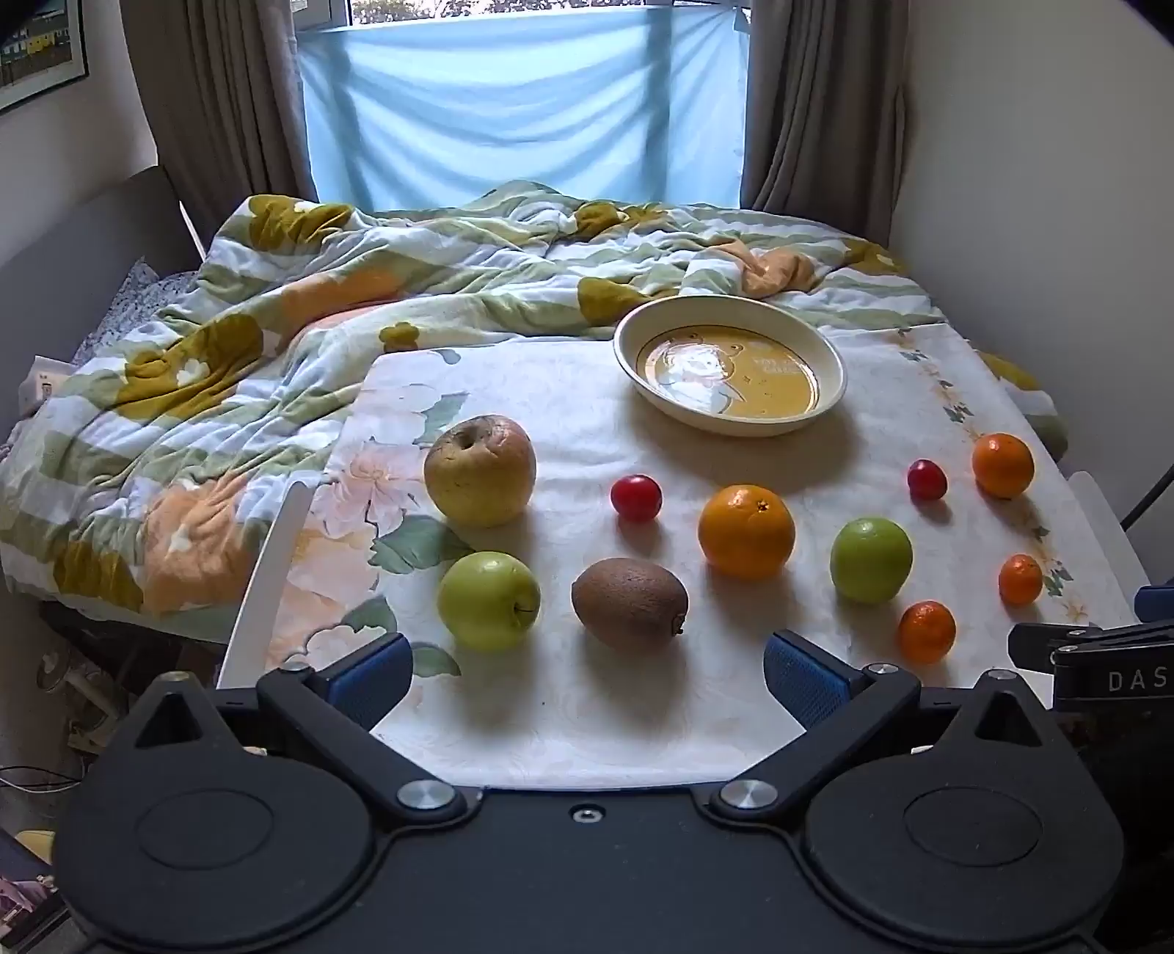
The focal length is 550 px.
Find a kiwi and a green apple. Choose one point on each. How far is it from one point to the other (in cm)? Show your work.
Kiwi: at (629, 604), depth ≈ 26.8 cm
Green apple: at (491, 597), depth ≈ 26.8 cm
Gap across the image ≈ 6.9 cm
Depth gap = 26.8 − 26.8 = 0.0 cm
Straight-line distance = √(gap across the image² + depth gap²) = √(6.9² + 0.0²) = 6.9 cm
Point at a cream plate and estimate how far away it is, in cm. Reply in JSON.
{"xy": [719, 362], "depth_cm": 46.0}
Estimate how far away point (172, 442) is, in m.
0.681
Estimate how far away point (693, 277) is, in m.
0.855
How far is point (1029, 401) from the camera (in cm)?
58.5
